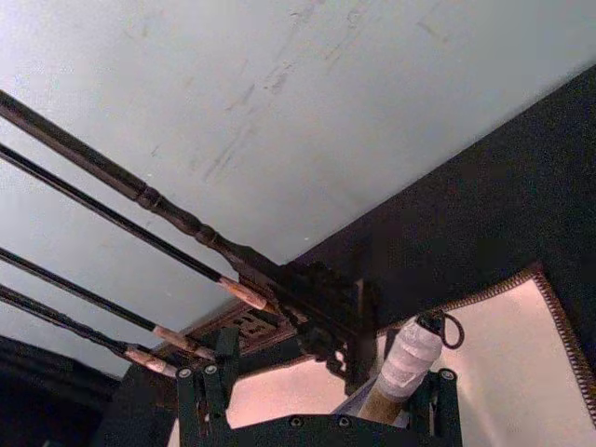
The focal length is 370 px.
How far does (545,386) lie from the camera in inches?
7.30

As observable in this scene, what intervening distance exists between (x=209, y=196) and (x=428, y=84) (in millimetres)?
269

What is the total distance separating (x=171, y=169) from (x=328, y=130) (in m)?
0.19

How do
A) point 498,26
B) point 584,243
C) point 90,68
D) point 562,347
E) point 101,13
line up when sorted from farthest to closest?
point 90,68
point 101,13
point 498,26
point 584,243
point 562,347

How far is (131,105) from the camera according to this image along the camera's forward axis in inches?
14.42

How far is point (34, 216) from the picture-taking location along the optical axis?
528 mm

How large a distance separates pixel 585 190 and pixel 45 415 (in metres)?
1.16

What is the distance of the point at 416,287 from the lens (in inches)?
11.64

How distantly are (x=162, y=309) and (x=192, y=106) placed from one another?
449 mm

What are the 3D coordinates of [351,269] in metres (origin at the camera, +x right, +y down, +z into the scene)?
(0.058, 0.048, 0.381)

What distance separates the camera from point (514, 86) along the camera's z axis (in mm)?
299

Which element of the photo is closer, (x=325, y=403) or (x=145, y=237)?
(x=145, y=237)

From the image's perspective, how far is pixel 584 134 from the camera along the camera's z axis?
0.814 ft

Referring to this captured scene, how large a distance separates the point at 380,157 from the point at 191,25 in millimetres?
209

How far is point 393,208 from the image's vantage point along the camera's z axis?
1.243 feet

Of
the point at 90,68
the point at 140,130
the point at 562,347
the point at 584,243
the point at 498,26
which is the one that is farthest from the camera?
the point at 140,130

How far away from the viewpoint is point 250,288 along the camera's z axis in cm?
25.7

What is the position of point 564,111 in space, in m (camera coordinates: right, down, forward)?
(0.201, -0.084, 0.271)

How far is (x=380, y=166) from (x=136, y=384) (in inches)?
27.81

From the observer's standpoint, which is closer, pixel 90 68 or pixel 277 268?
pixel 277 268

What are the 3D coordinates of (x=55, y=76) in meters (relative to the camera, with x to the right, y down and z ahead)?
(-0.235, -0.144, 0.355)

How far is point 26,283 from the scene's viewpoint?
685 millimetres

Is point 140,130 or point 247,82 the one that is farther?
point 140,130
